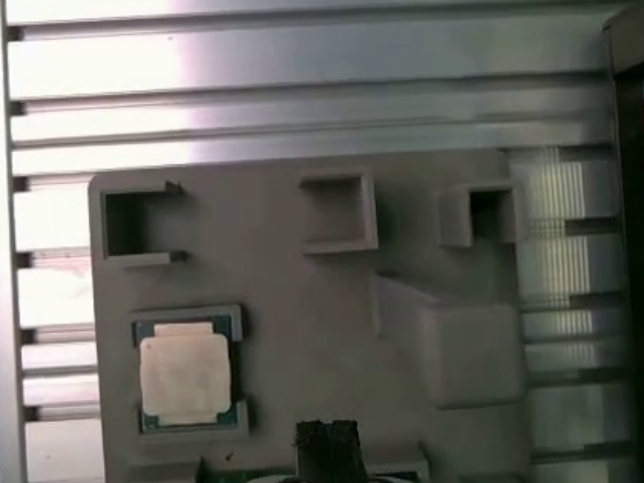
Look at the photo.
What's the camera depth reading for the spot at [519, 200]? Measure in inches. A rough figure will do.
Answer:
about 11 inches
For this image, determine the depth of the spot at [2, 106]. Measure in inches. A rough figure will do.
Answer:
about 12 inches
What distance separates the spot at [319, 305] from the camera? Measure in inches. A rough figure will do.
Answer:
about 12 inches
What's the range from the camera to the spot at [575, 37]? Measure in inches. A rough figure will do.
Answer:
about 13 inches
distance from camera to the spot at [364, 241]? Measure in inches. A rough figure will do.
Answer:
about 11 inches
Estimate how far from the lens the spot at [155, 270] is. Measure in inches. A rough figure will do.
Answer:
about 12 inches
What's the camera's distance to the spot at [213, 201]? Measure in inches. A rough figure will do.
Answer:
about 12 inches
